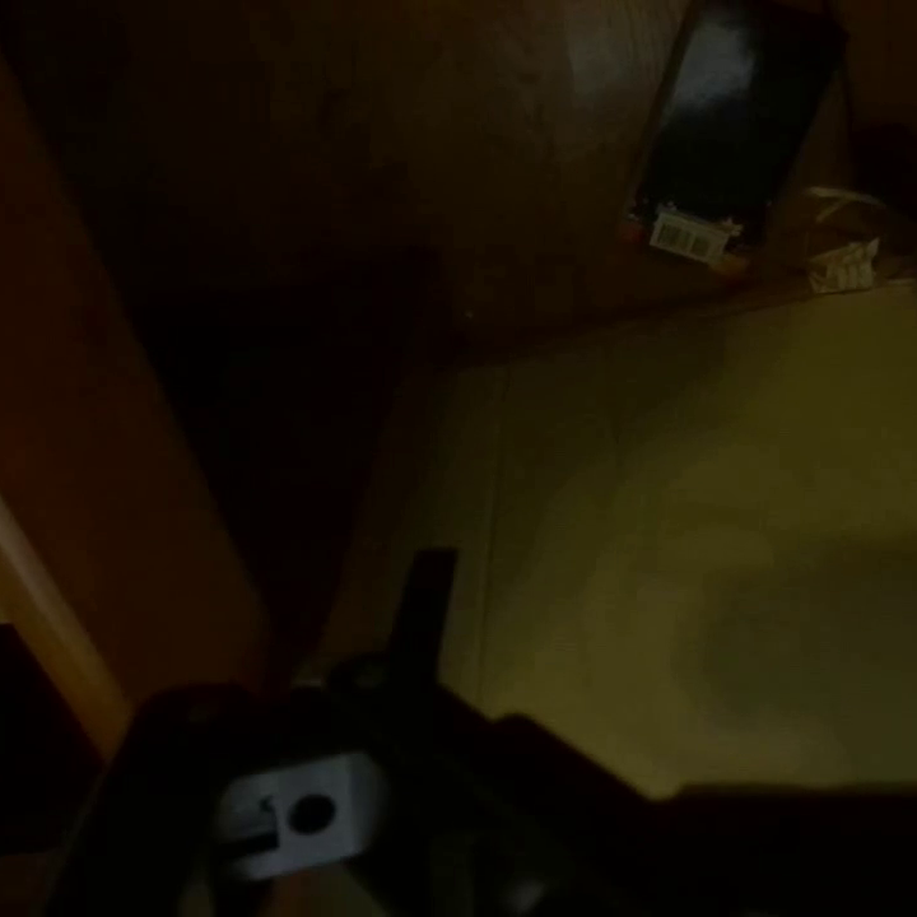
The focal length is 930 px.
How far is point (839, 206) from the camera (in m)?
0.735
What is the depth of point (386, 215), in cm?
75.6
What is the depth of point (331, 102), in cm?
71.0
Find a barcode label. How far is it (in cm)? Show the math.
Position in the image: (684, 237)
Endpoints: (654, 226), (724, 250)
Apparent size = sqrt((724 - 654)^2 + (250 - 226)^2) = 74 px
Actual size ≈ 6.0 cm
Distance = focal length * actual size / apparent size = 930 * 6.0 / 74 = 75.4 cm
